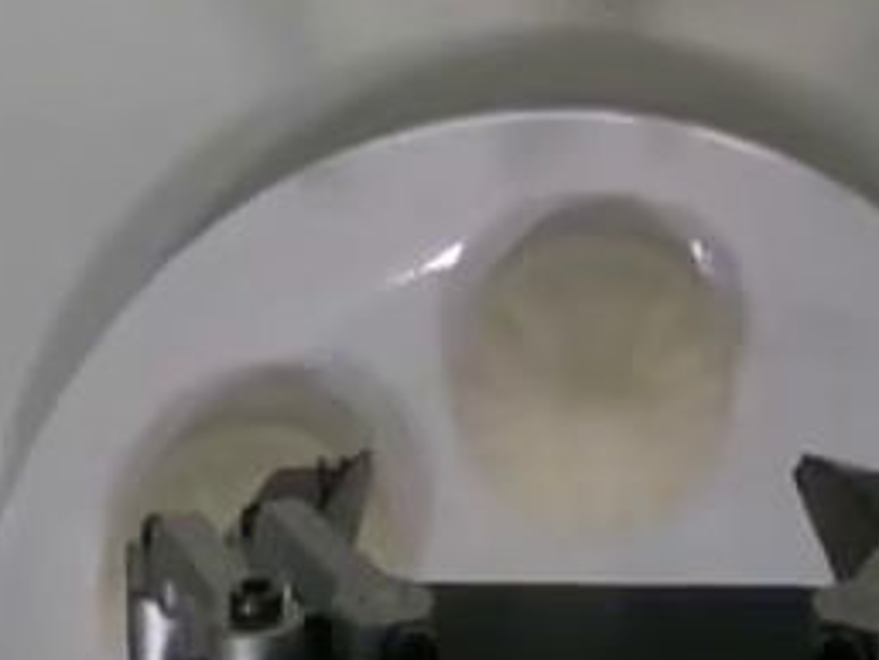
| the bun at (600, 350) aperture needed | 9 cm |
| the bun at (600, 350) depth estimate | 32 cm |
